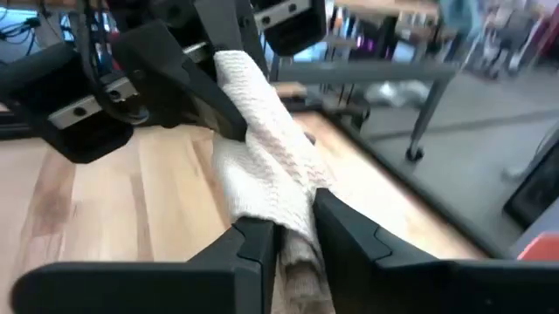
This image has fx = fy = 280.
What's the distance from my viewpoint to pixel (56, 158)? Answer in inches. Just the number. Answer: 18.0
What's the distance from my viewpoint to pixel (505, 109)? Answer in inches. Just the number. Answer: 126.8
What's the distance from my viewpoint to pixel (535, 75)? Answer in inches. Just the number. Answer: 187.0
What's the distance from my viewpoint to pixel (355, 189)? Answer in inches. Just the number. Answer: 19.6
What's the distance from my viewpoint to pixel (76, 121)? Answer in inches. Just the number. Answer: 6.4
